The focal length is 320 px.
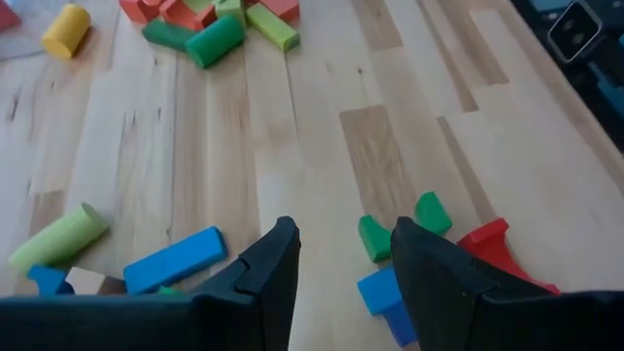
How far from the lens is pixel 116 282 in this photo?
0.763ft

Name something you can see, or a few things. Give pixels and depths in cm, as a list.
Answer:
- blue bar (175,261): 24.1 cm

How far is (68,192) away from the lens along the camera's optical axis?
290mm

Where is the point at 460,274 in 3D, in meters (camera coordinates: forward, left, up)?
(0.065, -0.030, -0.020)

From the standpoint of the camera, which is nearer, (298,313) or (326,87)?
(298,313)

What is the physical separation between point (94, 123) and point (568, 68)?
485 millimetres

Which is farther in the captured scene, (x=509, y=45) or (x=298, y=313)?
(x=509, y=45)

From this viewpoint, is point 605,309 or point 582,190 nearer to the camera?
point 605,309

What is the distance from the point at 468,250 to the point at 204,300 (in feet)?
0.757

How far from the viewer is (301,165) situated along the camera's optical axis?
0.288 meters

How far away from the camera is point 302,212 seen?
0.879ft

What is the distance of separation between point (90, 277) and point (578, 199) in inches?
15.16

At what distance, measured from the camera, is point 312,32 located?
367 mm

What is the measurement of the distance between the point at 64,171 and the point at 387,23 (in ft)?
1.229

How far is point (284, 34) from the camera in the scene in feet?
1.135

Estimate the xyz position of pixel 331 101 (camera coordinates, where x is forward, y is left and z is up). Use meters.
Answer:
(0.319, -0.017, 0.077)

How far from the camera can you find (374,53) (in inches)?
13.61

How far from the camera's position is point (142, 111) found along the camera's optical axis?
329 millimetres
